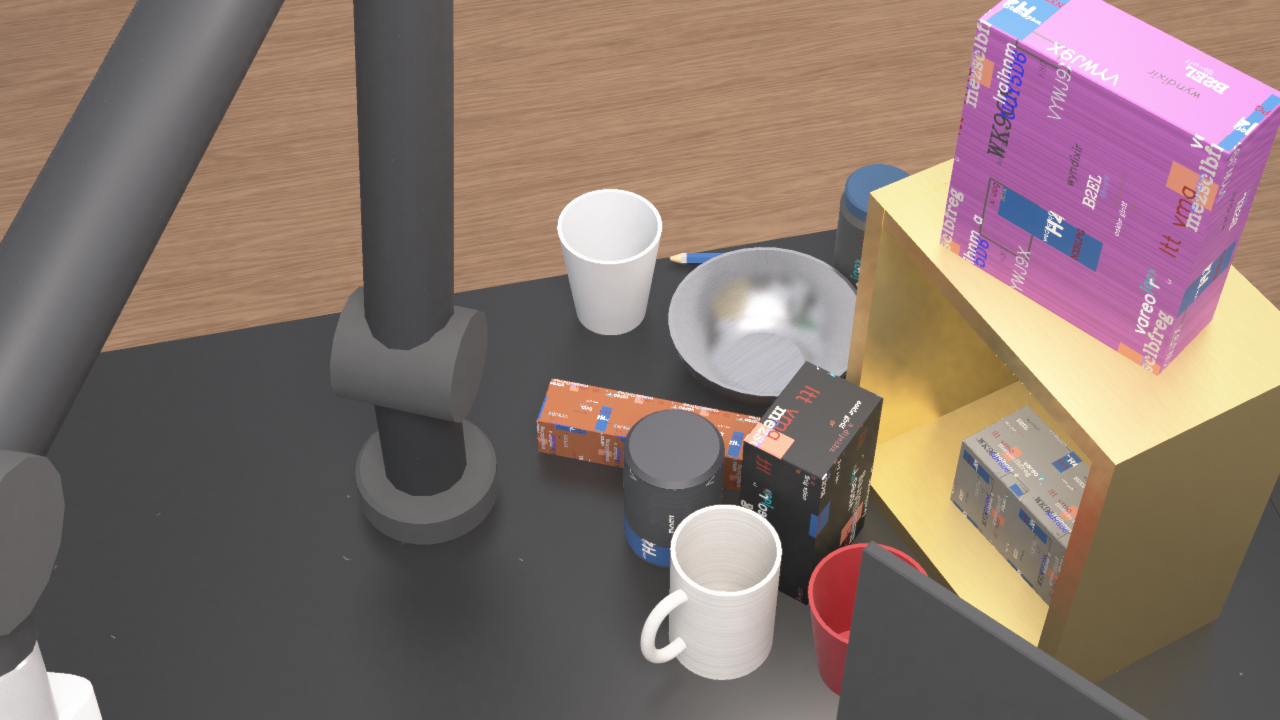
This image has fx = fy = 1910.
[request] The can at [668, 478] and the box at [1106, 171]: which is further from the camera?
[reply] can
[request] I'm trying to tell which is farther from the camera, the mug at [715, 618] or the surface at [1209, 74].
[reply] mug at [715, 618]
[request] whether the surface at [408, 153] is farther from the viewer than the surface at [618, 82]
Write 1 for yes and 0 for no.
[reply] 0
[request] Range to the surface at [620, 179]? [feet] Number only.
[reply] 10.0
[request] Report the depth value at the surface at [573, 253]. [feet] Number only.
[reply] 5.0
